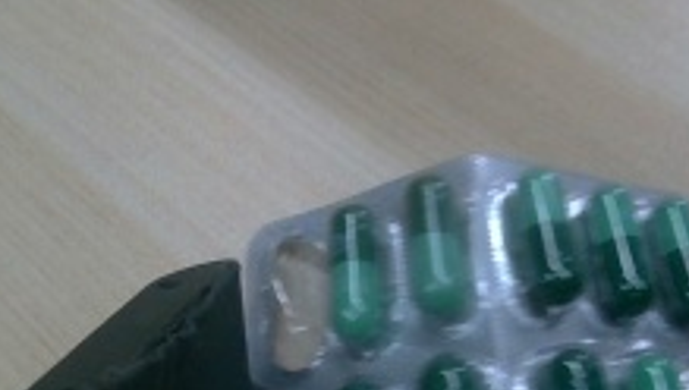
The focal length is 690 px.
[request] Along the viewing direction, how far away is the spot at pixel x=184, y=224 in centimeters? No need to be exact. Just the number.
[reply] 12
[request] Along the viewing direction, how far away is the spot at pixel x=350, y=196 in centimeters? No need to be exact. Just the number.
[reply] 12
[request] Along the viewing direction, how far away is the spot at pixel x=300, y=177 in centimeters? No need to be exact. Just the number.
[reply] 12
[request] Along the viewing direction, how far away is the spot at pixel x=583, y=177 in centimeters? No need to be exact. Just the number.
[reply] 11
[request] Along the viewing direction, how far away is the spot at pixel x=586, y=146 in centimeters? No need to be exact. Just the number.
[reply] 12
